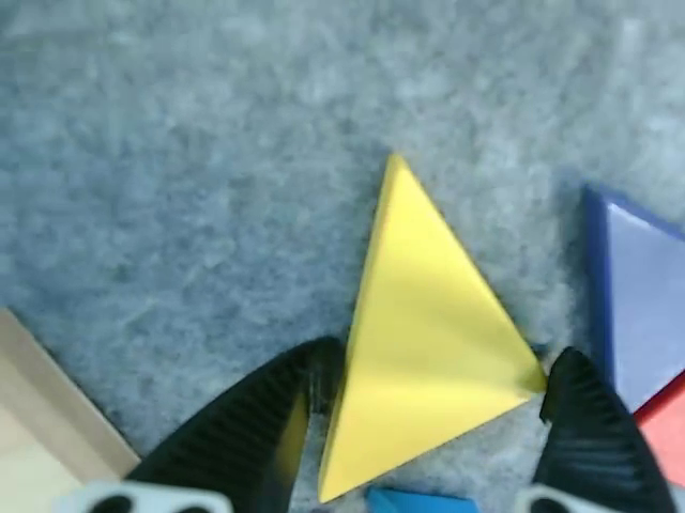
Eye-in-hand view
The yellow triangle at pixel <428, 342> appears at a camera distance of 0.105 m.
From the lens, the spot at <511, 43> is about 0.082 m away.
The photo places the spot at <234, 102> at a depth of 0.084 m.
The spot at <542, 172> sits 0.094 m from the camera.
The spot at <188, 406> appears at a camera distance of 0.120 m.
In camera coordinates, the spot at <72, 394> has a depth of 0.110 m.
